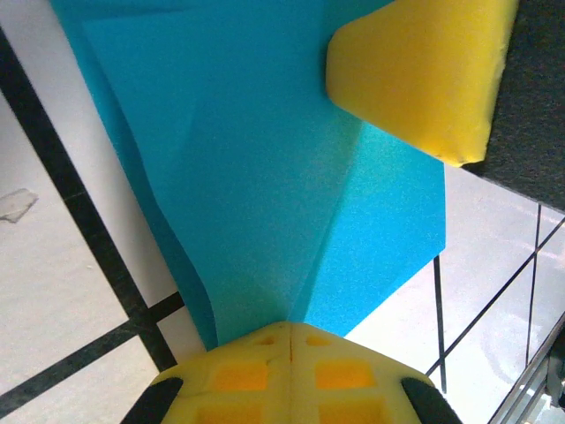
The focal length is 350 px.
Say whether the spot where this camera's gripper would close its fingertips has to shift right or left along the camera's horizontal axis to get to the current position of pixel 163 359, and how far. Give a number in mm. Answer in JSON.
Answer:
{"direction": "left", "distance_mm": 27}

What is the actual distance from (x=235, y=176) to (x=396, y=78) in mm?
38

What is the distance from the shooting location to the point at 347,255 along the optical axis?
10.3 cm

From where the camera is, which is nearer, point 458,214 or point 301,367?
point 301,367

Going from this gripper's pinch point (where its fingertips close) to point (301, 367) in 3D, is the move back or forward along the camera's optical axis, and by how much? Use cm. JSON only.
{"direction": "back", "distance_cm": 2.6}

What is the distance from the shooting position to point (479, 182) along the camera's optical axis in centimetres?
14.3

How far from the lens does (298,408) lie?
0.06m

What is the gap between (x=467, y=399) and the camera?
0.627 feet

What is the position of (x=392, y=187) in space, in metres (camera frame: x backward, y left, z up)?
(-0.109, -0.035, 0.008)

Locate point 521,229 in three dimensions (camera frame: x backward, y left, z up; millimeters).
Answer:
(-183, -127, -8)

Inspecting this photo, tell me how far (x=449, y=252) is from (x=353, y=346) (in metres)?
0.08

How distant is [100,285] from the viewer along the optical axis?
0.06 metres

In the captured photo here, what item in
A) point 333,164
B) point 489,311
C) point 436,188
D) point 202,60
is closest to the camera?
point 202,60

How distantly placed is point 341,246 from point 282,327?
0.095 feet

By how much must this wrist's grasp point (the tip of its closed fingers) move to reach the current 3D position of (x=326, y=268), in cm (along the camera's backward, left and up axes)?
(-0.5, -1.1, 1.9)

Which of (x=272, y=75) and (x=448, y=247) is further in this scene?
(x=448, y=247)

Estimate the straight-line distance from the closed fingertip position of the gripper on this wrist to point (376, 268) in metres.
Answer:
0.04

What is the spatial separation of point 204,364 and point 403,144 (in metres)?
0.08

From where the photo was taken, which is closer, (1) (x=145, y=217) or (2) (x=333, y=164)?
(1) (x=145, y=217)

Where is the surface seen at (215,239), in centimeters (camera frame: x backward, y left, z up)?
(-7.6, 1.4, -0.6)

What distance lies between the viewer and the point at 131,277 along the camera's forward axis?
6.7cm

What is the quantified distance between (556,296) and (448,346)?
158 mm

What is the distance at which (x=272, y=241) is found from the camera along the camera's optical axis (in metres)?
0.09

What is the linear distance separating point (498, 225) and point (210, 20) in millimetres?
159

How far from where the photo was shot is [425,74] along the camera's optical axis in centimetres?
6.2

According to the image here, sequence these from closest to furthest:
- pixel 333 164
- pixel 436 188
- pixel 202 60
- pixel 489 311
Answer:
pixel 202 60, pixel 333 164, pixel 436 188, pixel 489 311

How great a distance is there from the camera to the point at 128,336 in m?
0.07
